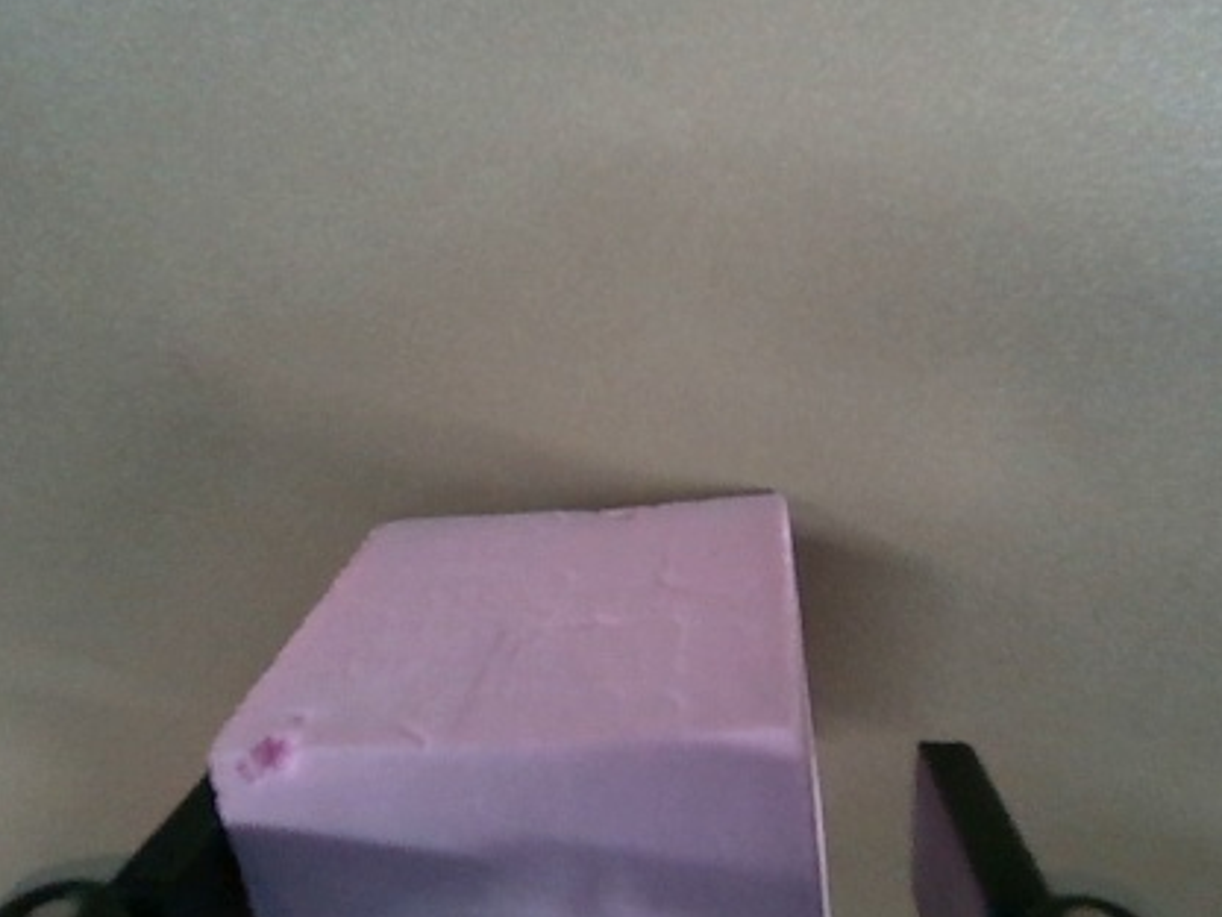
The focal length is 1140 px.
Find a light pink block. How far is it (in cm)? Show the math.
Pixel: (515, 789)
Endpoints: (228, 825), (813, 780)
Span in pixels = √((813 - 228)² + (825 - 780)²) = 587 px
Physical span ≈ 6.3 cm
Distance = focal length × physical span / span in pixels = 1140 × 6.3 / 587 = 12.2 cm
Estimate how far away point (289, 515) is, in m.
0.18
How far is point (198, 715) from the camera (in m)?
0.19
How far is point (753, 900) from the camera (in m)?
0.12
